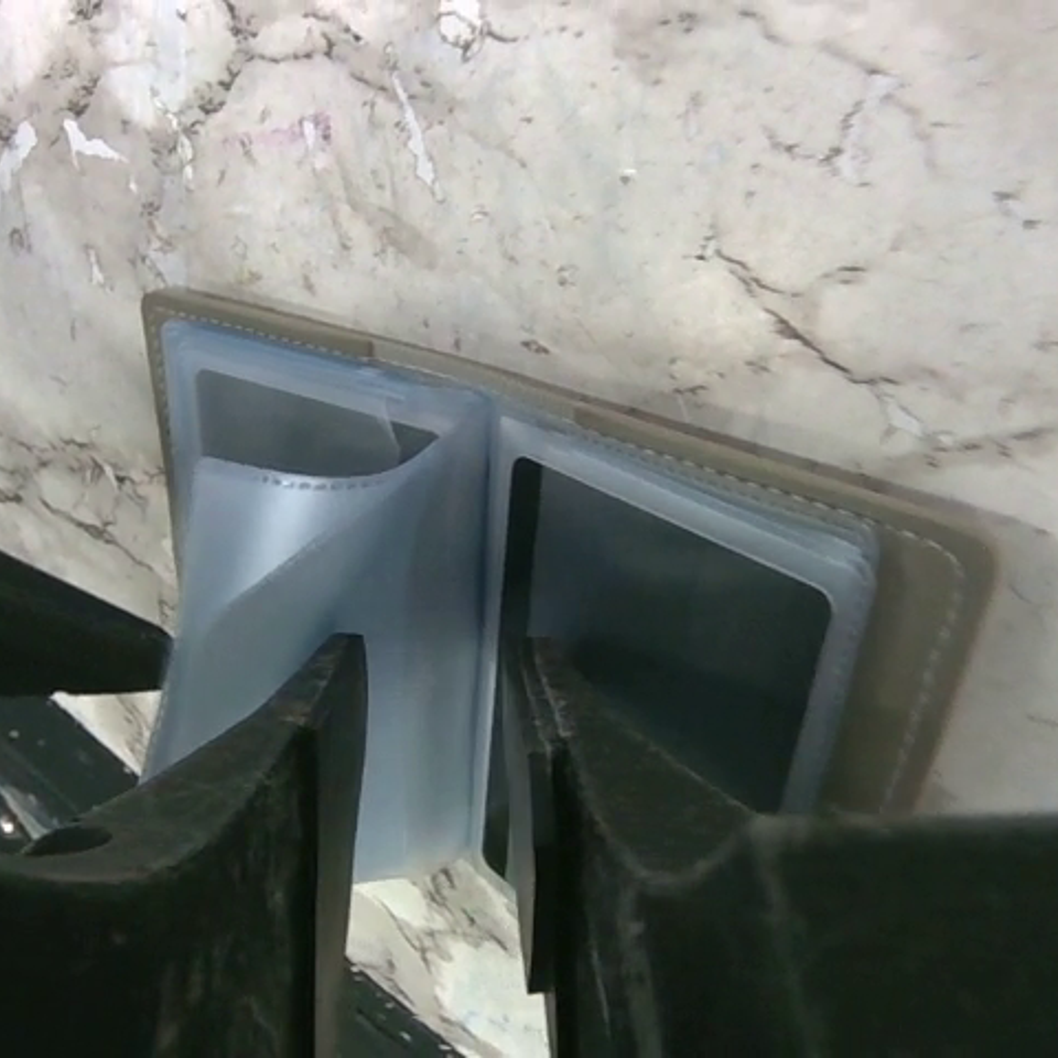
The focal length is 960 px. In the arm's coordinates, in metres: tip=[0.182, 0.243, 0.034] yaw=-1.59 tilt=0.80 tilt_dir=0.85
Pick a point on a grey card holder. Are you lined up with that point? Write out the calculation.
Grey card holder: at (424, 505)
Going straight down, the gripper lands at: (487, 622)
Gap right in the picture ≈ -0.005 m
Gap up in the picture ≈ 0.023 m
Picture right, in the arm's axes = (cos(yaw), sin(yaw)) = (cos(-1.59), sin(-1.59)) = (-0.019, -1.000)
Picture up, in the arm's axes = (-sin(yaw), cos(yaw)) = (1.000, -0.019)
Move = gap right × picture right + gap up × picture up = -0.005 × (-0.019, -1.000) + 0.023 × (1.000, -0.019) = (0.023, 0.005) m
Target = tip + move = (0.182, 0.243) + (0.023, 0.005) = (0.205, 0.248) m
Distance to move = √(0.023² + 0.005²) = 0.024 m
Lined up (within 0.02 m)? 0.024 ≥ 0.02, so no
